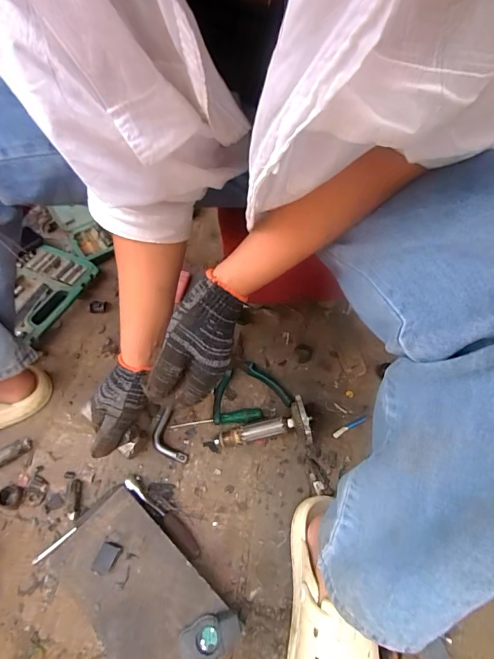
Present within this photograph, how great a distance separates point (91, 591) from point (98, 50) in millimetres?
519

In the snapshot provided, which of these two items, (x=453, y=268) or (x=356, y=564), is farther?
(x=356, y=564)

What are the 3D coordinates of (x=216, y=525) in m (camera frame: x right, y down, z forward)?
(-0.042, 0.272, 0.521)

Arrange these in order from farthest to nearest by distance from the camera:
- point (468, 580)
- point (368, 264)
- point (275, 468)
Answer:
point (275, 468), point (368, 264), point (468, 580)

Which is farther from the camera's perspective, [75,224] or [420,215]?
[75,224]

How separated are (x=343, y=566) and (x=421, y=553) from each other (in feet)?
0.369

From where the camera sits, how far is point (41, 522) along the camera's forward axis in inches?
20.62

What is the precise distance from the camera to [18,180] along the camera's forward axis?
0.364 meters

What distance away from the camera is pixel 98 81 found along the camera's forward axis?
0.773 feet

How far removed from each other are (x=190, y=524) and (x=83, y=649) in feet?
0.583

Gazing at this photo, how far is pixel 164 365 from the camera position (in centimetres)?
33.9

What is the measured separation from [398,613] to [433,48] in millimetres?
390

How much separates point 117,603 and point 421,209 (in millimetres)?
511

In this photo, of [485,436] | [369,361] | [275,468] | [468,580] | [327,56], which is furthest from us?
[369,361]

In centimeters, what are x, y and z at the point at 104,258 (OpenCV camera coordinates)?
(-30.1, -15.1, 79.2)

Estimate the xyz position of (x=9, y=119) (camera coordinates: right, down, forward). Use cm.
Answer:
(-21.7, -19.2, 34.3)

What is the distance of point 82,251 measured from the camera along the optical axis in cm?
79.3

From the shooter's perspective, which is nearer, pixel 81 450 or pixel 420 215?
pixel 420 215

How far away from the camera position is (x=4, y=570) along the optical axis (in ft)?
1.617

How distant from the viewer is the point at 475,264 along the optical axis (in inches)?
8.97

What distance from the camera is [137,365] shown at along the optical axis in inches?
16.54

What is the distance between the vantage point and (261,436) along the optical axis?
567mm

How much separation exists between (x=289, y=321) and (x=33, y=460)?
18.89 inches
